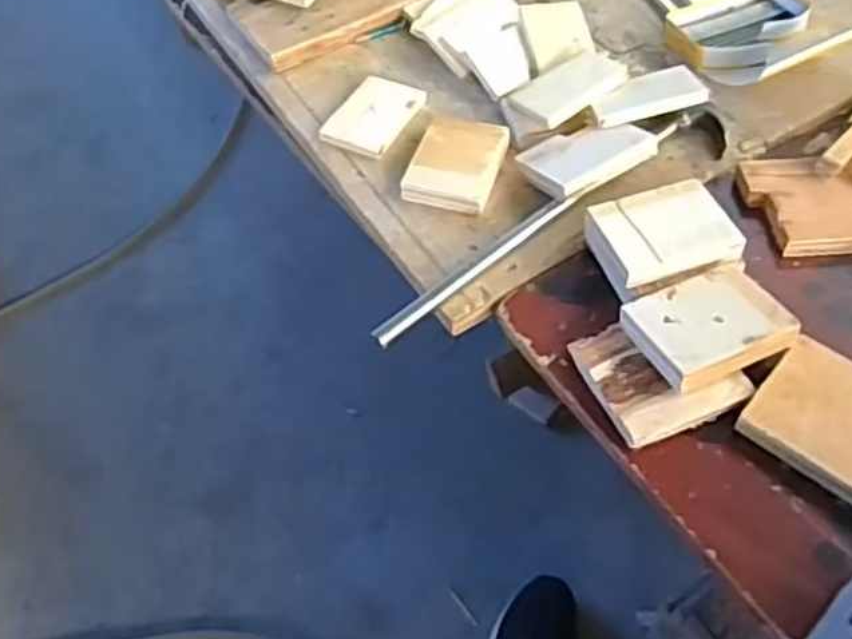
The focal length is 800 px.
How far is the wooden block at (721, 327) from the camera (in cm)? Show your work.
Edges: (642, 354), (774, 297)
Physical span ≈ 9.8 cm
Span in pixels = √((774 − 642)² + (354 − 297)²) = 144 px
Depth = focal length × physical span ÷ span in pixels = 800 × 9.8 ÷ 144 = 54.4 cm
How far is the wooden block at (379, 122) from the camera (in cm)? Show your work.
Edges: (318, 137), (426, 95)
Physical span ≈ 10.9 cm
Span in pixels = √((426 − 318)² + (137 − 95)²) = 116 px
Depth = focal length × physical span ÷ span in pixels = 800 × 10.9 ÷ 116 = 75.2 cm
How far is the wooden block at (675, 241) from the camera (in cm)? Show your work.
Edges: (595, 261), (727, 213)
Physical span ≈ 10.4 cm
Span in pixels = √((727 − 595)² + (261 − 213)²) = 140 px
Depth = focal length × physical span ÷ span in pixels = 800 × 10.4 ÷ 140 = 59.4 cm
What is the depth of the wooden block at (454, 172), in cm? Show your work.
Edges: (412, 154), (499, 174)
Physical span ≈ 7.8 cm
Span in pixels = √((499 − 412)² + (174 − 154)²) = 89 px
Depth = focal length × physical span ÷ span in pixels = 800 × 7.8 ÷ 89 = 70.1 cm
